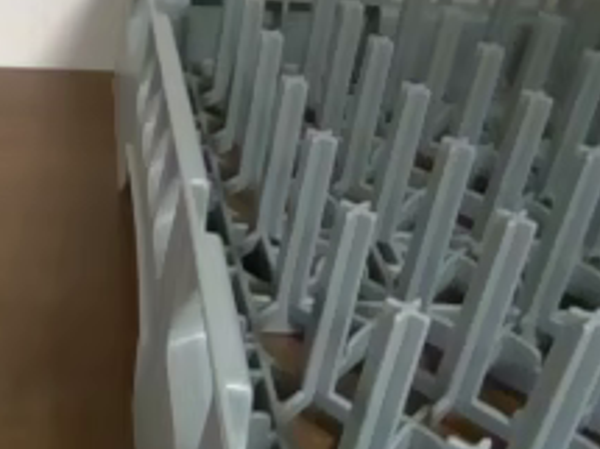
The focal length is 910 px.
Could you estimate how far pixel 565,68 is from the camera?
Around 613mm.
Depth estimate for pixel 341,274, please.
Around 316mm.
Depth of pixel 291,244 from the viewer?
Around 377mm.
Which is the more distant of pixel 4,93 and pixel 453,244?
Pixel 4,93.
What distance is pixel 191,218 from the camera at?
Around 260mm.
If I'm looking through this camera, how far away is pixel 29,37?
Around 579mm.
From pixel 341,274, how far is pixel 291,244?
Around 64mm.
